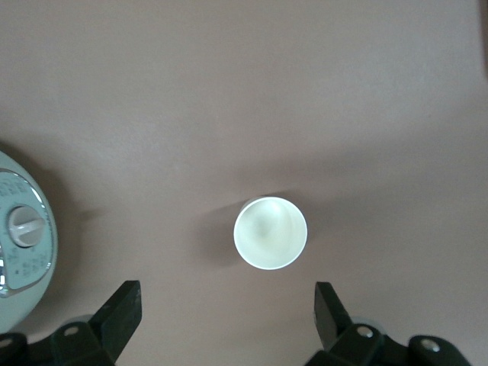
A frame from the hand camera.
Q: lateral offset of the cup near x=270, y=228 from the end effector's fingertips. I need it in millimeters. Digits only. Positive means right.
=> 41
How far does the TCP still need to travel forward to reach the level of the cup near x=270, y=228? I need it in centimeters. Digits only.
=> 22
